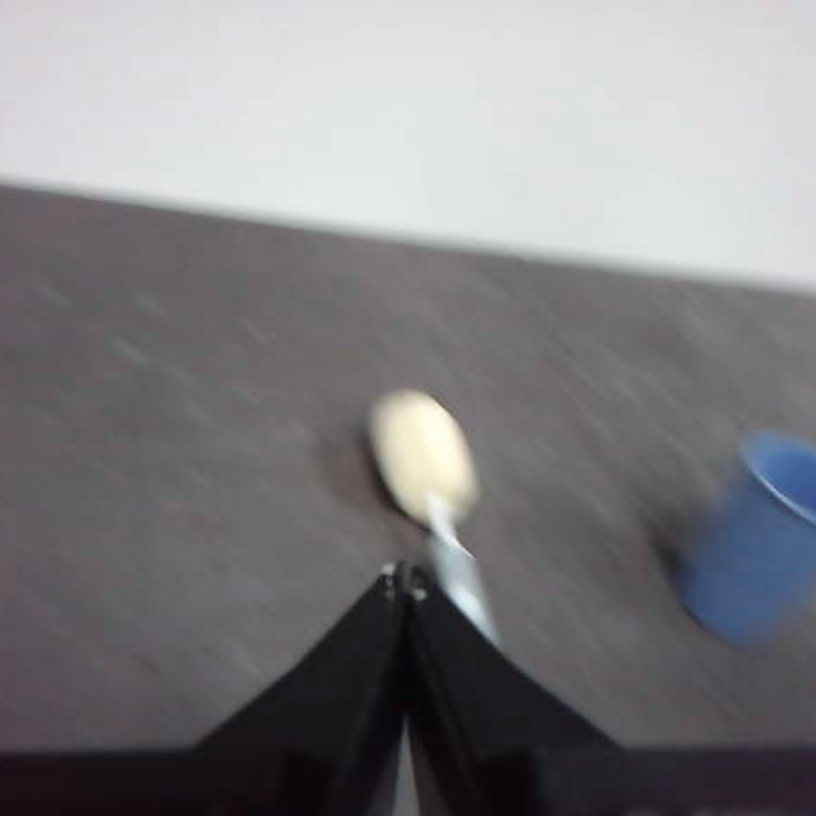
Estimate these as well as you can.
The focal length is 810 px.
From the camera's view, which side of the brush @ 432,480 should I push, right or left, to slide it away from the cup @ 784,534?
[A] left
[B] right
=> B
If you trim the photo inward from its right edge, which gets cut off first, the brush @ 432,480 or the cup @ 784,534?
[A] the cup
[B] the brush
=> A
